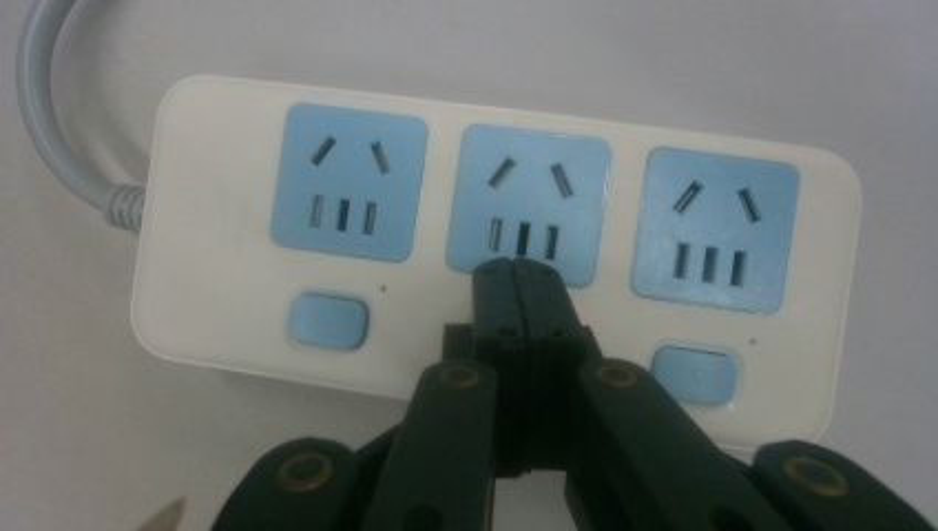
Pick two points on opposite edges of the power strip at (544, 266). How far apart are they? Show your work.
True size ≈ 16.2 cm
Endpoints: (146, 212), (843, 307)
Size in the image = √((843 - 146)² + (307 - 212)²) = 703 px
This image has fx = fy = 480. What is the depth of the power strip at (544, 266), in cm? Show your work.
Distance = focal length · true size / size in the image = 480 · 16.2 / 703 = 11.1 cm
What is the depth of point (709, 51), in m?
0.137
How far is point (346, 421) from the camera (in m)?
0.141
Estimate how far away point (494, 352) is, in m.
0.074
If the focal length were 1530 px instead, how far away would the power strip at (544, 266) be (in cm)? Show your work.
Distance = focal length · true size / size in the image = 1530 · 16.2 / 703 = 35.3 cm
